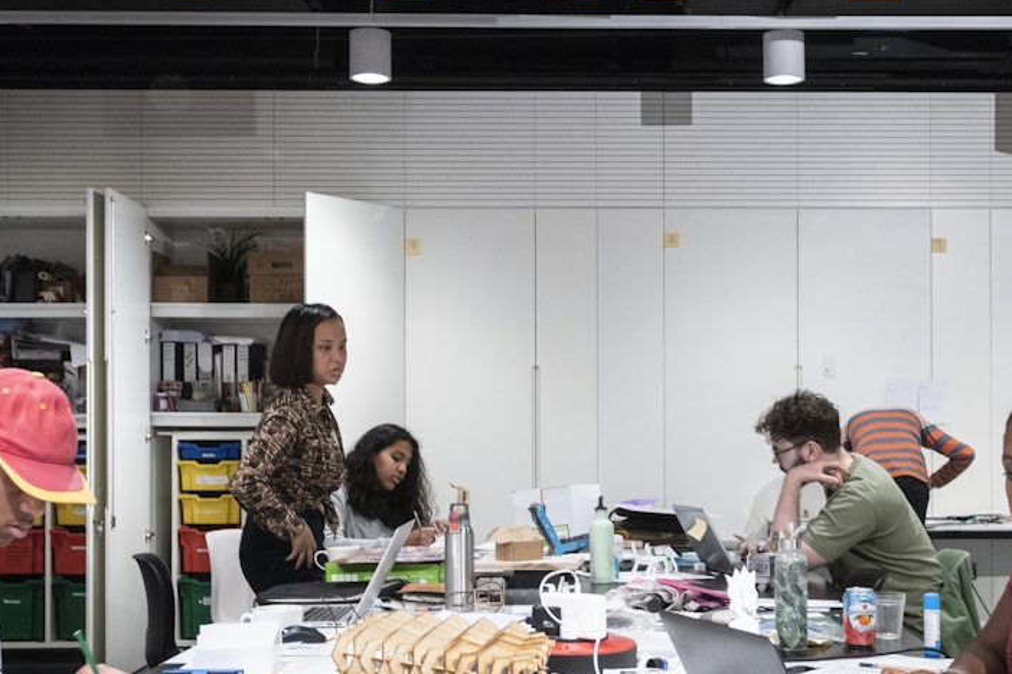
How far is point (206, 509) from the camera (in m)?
6.871
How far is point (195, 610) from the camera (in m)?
6.945
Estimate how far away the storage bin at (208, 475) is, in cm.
683.6
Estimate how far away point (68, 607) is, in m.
6.812
